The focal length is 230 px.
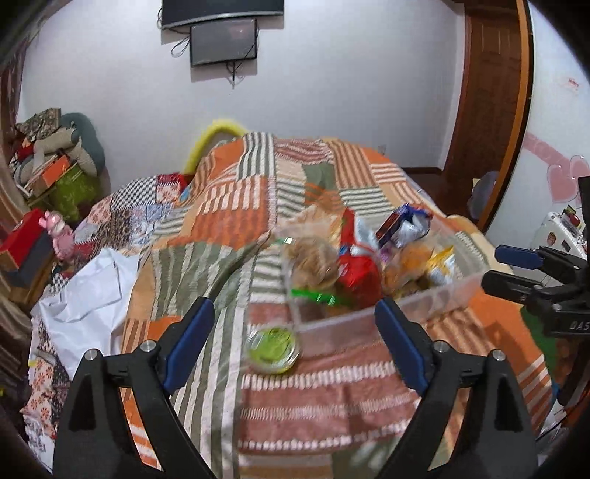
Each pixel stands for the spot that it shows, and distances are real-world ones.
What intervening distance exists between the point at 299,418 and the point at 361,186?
592mm

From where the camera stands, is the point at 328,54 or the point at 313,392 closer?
the point at 313,392

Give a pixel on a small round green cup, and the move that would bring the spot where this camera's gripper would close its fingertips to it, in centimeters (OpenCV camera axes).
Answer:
(273, 350), offset (-2.2, 7.7, 7.4)

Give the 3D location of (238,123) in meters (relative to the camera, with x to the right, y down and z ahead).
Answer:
(-0.378, -0.749, 1.316)

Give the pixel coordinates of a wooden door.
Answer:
(487, 111)

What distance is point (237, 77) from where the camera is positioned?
1.110m

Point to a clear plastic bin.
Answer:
[435,300]

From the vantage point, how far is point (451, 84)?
1.401 meters

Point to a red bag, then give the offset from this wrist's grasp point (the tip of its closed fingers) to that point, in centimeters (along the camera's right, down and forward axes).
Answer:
(360, 271), offset (5.4, -0.7, 5.3)

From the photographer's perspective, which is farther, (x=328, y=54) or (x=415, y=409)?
(x=328, y=54)

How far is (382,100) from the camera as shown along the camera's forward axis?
4.708 feet

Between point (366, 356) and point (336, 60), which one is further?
point (336, 60)

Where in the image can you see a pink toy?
[57, 230]

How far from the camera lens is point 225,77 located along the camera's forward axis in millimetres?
1087

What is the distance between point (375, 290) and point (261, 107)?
4.715 ft

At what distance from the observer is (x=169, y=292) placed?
0.992 feet

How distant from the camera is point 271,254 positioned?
0.358 meters

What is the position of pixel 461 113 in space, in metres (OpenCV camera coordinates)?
(1.578, -1.187, 1.480)

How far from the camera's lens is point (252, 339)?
22.1 cm

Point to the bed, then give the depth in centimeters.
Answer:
(258,206), 49.7 centimeters

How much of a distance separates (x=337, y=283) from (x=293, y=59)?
148.2 cm

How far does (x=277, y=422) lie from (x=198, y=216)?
0.439 metres

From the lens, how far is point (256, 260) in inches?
13.33
